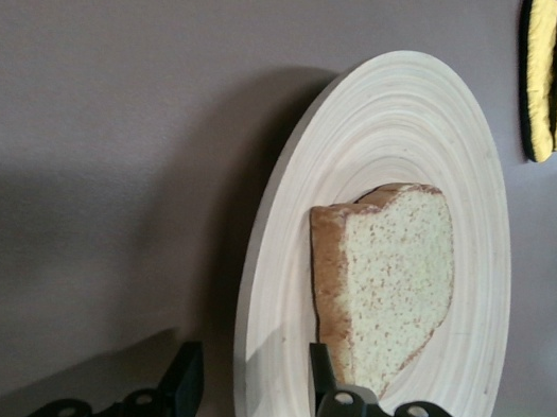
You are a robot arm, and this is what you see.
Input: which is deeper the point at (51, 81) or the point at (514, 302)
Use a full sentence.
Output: Checking the point at (51, 81) against the point at (514, 302), the farther from the camera turns out to be the point at (514, 302).
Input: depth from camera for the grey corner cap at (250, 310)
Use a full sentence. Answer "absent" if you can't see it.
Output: absent
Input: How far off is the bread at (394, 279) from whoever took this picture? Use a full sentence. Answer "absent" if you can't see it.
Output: The bread at (394, 279) has a depth from the camera of 23.7 cm.
